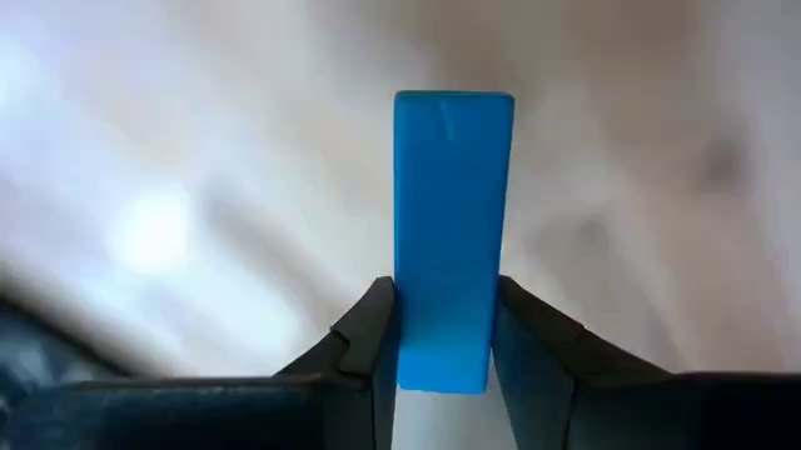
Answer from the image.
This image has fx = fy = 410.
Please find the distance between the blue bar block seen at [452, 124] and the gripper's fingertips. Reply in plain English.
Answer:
The Euclidean distance from the gripper fingertips to the blue bar block seen at [452, 124] is 50 mm.
